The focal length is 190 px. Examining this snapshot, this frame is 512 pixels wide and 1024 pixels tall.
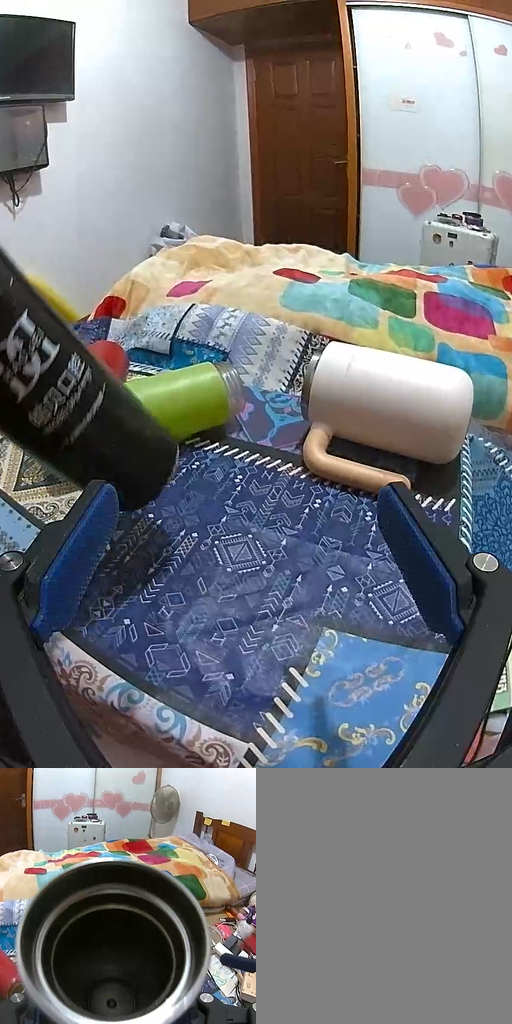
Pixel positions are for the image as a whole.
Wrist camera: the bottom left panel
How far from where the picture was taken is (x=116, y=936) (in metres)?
0.128

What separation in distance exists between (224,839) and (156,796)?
0.759 meters

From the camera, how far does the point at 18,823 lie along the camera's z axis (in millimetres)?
2159

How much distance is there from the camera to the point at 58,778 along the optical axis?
65.42 inches

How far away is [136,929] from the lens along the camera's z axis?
0.125 meters

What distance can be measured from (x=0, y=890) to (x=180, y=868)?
85.6cm

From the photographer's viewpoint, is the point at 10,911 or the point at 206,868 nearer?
the point at 10,911

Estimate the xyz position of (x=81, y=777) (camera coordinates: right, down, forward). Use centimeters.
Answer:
(-48.9, -133.7, 175.4)

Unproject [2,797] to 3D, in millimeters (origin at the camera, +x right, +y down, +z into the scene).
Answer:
(-1652, -1407, 1880)

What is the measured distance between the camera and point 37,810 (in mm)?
1745

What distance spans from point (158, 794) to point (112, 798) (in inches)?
24.13

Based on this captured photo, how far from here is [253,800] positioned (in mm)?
1052

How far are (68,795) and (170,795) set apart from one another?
108.6cm

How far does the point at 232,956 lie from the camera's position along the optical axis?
0.689 feet

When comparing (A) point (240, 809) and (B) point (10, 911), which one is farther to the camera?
(A) point (240, 809)

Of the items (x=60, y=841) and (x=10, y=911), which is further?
(x=60, y=841)

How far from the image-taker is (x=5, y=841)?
2.182 m
